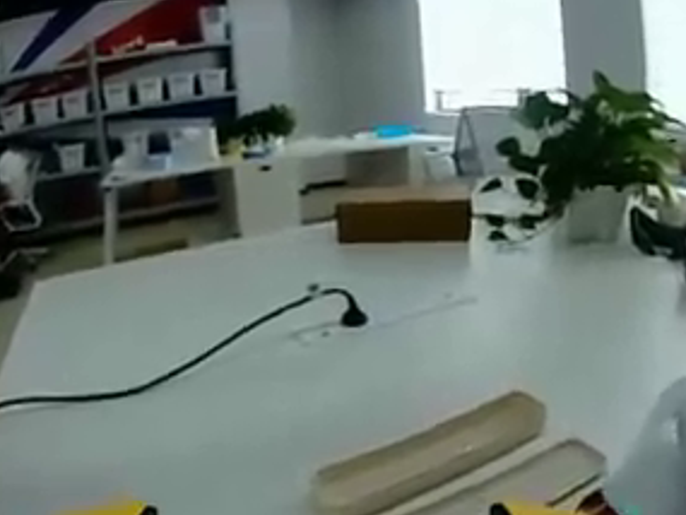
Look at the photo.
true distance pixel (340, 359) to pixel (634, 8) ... 302 cm.
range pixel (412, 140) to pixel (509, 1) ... 149 cm.
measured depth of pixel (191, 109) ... 546 cm.
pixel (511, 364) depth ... 60 cm.
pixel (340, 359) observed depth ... 64 cm.
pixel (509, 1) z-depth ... 358 cm.
